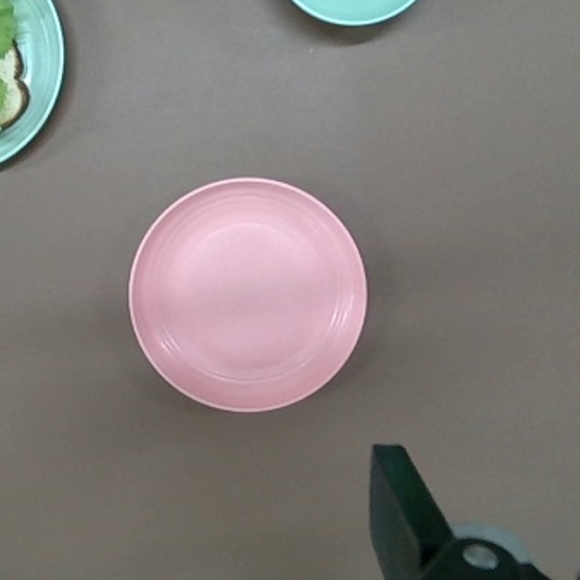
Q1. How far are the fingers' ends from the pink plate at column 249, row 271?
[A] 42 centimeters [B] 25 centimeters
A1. A

